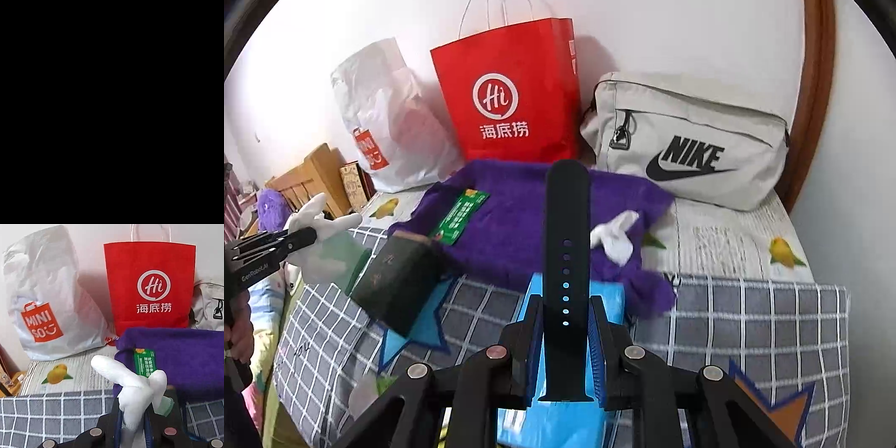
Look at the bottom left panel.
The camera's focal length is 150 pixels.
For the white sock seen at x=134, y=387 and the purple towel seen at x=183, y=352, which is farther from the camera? The purple towel.
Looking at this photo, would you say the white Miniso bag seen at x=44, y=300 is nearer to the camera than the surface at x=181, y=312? Yep.
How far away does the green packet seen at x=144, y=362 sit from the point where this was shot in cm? 35.2 centimetres.
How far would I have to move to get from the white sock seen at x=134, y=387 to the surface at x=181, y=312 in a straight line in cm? 37.4 centimetres.
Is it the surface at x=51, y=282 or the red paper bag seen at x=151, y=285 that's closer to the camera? The surface at x=51, y=282.
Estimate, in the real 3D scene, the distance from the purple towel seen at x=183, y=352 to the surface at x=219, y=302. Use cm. 20.6 centimetres.
